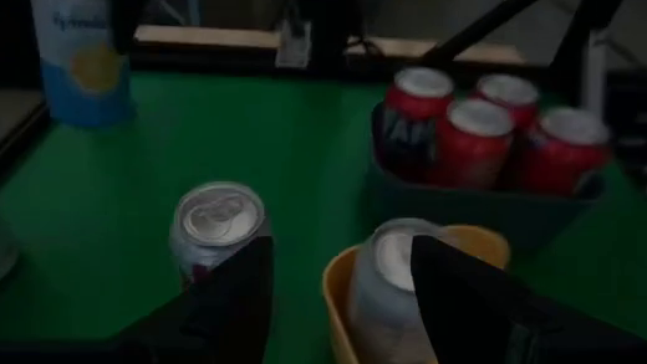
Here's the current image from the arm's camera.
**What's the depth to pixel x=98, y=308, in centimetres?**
Approx. 31.7 centimetres

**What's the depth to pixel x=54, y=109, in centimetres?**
Approx. 33.4 centimetres

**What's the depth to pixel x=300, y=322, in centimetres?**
Approx. 32.5 centimetres

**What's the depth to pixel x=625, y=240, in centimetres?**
Approx. 42.0 centimetres

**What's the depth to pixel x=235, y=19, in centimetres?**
Approx. 287.7 centimetres

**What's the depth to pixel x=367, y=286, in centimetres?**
Approx. 22.4 centimetres

